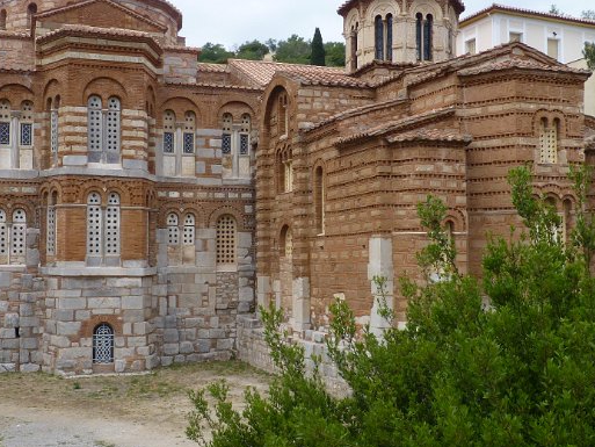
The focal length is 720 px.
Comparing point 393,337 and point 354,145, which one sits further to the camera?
point 354,145

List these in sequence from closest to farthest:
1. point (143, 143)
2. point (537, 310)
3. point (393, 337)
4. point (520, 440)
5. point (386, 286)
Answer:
point (520, 440) → point (537, 310) → point (393, 337) → point (386, 286) → point (143, 143)

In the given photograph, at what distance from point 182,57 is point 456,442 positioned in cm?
1667

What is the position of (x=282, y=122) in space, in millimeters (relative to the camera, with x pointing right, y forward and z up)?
(-366, 17525, 2435)

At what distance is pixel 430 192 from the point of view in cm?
1280

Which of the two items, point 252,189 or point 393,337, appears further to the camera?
point 252,189

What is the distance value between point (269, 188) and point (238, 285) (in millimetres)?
2693

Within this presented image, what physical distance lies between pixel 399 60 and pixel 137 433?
11.6 metres

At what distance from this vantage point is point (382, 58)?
1906cm

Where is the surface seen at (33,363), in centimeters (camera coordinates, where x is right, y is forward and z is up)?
(-632, 1716, -335)

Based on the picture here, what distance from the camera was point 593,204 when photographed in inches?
577

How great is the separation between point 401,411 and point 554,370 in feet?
3.83

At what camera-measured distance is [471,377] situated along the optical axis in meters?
4.31

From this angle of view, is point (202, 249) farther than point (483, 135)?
Yes

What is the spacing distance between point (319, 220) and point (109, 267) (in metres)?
4.97

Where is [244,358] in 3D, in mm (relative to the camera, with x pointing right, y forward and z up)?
(-1356, 18319, -3416)

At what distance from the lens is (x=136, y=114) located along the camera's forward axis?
55.6ft

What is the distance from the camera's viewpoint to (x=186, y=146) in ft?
61.3

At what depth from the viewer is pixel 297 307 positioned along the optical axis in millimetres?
15941

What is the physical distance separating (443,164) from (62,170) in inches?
342

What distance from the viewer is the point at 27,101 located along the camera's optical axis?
17.6m

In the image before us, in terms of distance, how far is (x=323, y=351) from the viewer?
46.3 feet

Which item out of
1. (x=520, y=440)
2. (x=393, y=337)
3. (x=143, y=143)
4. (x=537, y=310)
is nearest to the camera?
(x=520, y=440)
